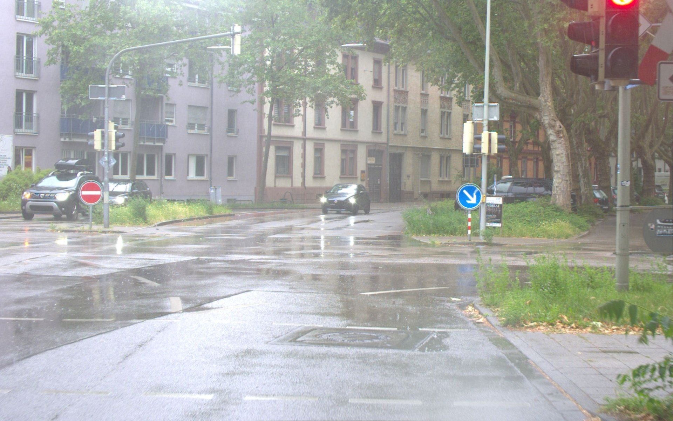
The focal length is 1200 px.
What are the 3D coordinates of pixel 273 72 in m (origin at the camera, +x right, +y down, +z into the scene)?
(-3.59, -7.85, 71.04)

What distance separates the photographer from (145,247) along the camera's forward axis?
3287cm

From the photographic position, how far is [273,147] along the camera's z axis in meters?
76.1

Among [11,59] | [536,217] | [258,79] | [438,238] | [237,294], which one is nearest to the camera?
[237,294]

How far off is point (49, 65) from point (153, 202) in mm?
24293

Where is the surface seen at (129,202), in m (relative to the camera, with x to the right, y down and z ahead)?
(-6.42, -0.12, 37.64)

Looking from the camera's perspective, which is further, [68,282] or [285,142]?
[285,142]

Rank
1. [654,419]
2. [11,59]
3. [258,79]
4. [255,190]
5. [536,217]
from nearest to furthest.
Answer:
[654,419]
[536,217]
[11,59]
[258,79]
[255,190]

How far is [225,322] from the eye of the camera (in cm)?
1193

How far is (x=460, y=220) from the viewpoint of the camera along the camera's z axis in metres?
35.2

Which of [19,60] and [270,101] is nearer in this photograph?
[19,60]

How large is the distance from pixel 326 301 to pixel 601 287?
3275 mm

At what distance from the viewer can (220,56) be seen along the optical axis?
7148 centimetres

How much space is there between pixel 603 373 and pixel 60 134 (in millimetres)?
53598

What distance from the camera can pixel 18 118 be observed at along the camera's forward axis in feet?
191

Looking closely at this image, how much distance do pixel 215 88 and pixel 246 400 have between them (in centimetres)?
6397

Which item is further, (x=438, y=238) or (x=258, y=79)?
(x=258, y=79)

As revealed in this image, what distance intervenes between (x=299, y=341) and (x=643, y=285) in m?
5.22

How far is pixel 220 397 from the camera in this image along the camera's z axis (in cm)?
816

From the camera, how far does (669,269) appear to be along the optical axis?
14.6 metres

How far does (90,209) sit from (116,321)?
122 inches

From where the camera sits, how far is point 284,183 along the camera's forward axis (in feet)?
253

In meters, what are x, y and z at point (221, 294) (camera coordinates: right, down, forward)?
(-1.40, 1.09, 14.88)
